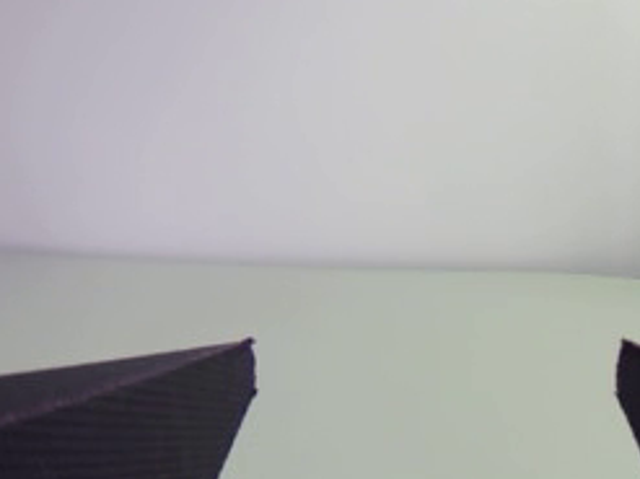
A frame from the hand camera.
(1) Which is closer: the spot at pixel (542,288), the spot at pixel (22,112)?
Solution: For the spot at pixel (542,288) versus the spot at pixel (22,112), closer to the camera is the spot at pixel (542,288).
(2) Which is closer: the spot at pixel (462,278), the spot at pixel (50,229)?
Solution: For the spot at pixel (462,278) versus the spot at pixel (50,229), closer to the camera is the spot at pixel (462,278).
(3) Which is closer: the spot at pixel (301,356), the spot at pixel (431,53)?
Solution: For the spot at pixel (301,356) versus the spot at pixel (431,53), closer to the camera is the spot at pixel (301,356).
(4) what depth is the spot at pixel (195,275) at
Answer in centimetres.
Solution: The z-distance from the camera to the spot at pixel (195,275) is 79.5 centimetres.
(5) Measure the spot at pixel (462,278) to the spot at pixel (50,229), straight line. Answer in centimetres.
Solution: In the real scene, the spot at pixel (462,278) and the spot at pixel (50,229) are separated by 65.0 centimetres, point to point.
